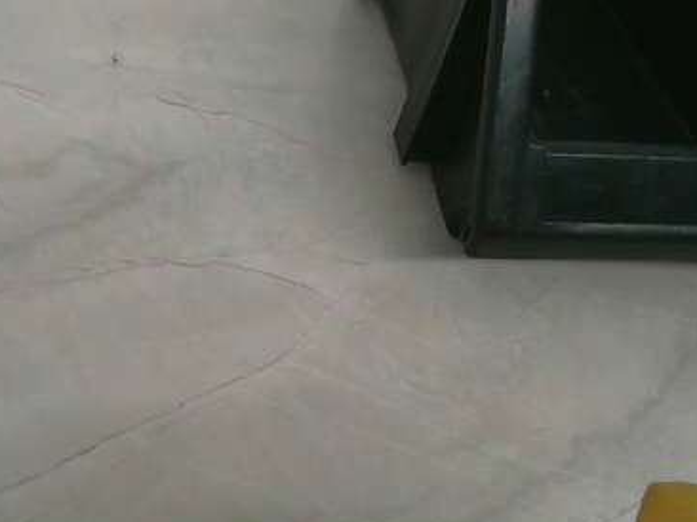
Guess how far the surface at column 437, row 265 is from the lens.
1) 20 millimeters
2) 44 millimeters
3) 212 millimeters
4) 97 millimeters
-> 3
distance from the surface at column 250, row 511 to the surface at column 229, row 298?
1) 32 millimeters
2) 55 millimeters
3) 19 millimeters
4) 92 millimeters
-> 2
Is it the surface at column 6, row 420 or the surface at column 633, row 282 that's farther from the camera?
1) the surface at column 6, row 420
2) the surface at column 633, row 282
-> 2
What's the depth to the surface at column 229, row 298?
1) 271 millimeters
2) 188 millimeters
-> 2
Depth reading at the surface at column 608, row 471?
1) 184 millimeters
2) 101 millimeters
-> 1
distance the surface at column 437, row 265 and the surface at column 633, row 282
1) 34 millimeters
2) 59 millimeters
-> 2
